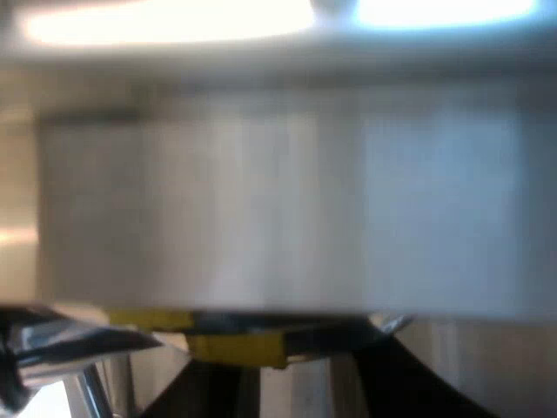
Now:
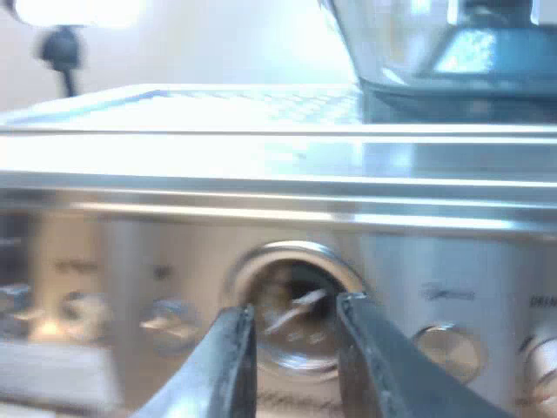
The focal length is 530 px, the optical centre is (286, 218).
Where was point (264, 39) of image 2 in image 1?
out of view
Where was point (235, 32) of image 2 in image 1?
out of view
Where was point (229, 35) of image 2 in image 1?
out of view
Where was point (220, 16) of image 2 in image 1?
out of view
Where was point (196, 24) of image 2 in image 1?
out of view
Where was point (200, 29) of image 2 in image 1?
out of view
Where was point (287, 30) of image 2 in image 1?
out of view
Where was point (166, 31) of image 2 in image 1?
out of view
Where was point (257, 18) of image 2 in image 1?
out of view
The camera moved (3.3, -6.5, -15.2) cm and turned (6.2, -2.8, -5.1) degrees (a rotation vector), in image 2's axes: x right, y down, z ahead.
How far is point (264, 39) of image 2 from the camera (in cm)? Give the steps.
In image 1: out of view, so can't triangulate
Depth by eye ≈ 76.9 cm
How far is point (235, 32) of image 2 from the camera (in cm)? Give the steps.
In image 1: out of view, so can't triangulate
Depth by eye ≈ 77.3 cm
